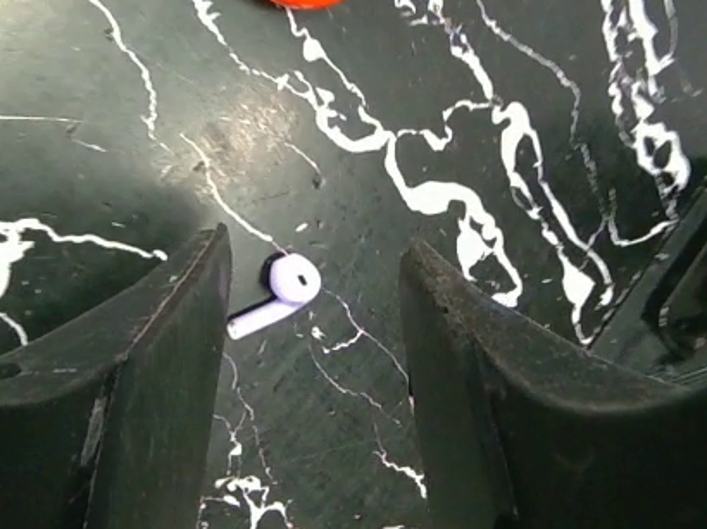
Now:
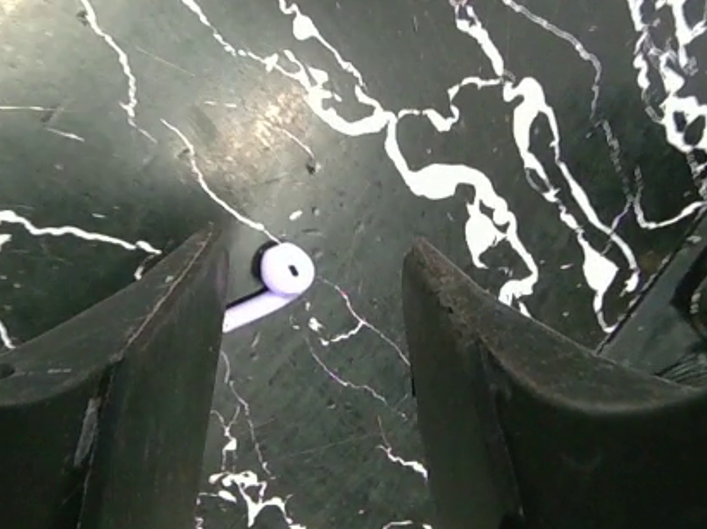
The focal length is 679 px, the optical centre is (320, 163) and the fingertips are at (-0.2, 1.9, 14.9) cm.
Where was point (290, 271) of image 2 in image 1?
[299, 281]
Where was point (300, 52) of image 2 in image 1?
[309, 73]
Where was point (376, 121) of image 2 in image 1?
[377, 139]
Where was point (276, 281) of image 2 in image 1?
[285, 290]
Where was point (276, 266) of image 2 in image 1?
[285, 275]
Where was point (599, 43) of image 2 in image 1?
[578, 72]
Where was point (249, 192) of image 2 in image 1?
[258, 204]
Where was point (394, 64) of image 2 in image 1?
[394, 86]
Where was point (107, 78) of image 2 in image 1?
[130, 93]
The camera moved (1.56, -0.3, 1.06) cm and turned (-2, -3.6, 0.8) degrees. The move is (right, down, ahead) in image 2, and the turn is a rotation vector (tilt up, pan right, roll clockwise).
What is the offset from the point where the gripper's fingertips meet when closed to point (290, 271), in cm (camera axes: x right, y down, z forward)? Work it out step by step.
Same point in image 1: (299, 281)
Lens distortion: small
Corrected for the turn = (299, 281) rotated by (2, 3.6, -0.8) degrees = (343, 257)
Disparity in x = 343 - 290 = 53 px
Pixels from centre = 343 - 320 = 23 px
Depth = (focal length * move right - pixels from centre * move ahead) / disparity = (679 * 1.56 - 23 * 1.06) / 53 = (1059.24 - 24.38) / 53 = 1034.86 / 53 = 19.5 cm
Right of the camera = (x - centre x) * depth / focal length = (290 - 320) * 19.5 / 679 = -0.9 cm
Down from the camera = (y - centre y) * depth / focal length = (271 - 163) * 19.5 / 679 = 3.1 cm
From the fingertips = (right, down, depth) - fingertips = (-0.9, 3.1, 19.5) - (-0.2, 1.9, 14.9) = (-0.7, 1.2, 4.6) cm
Would the fingertips close on that exact spot? no
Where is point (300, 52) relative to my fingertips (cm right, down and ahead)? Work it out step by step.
Same point in image 1: (309, 73)
Lens distortion: small
Corrected for the turn = (309, 73) rotated by (2, 3.6, -0.8) degrees = (350, 49)
Disparity in x = 350 - 300 = 50 px
Pixels from centre = 350 - 320 = 30 px
Depth = (focal length * move right - pixels from centre * move ahead) / disparity = (679 * 1.56 - 30 * 1.06) / 50 = (1059.24 - 31.8) / 50 = 1027.44 / 50 = 20.5 cm
Right of the camera = (x - centre x) * depth / focal length = (300 - 320) * 20.5 / 679 = -0.6 cm
Down from the camera = (y - centre y) * depth / focal length = (52 - 163) * 20.5 / 679 = -3.4 cm
From the fingertips = (right, down, depth) - fingertips = (-0.6, -3.4, 20.5) - (-0.2, 1.9, 14.9) = (-0.4, -5.3, 5.6) cm
Would the fingertips close on that exact spot? no
